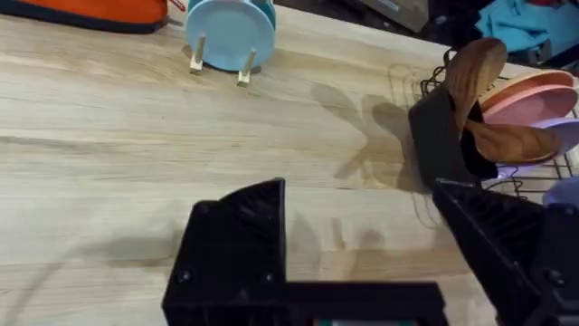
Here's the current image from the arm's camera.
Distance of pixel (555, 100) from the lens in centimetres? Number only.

54

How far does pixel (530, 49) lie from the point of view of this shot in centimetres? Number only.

181

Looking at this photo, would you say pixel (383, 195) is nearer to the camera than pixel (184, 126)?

No

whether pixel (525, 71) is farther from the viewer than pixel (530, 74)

Yes

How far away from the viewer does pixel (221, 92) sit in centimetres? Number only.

48

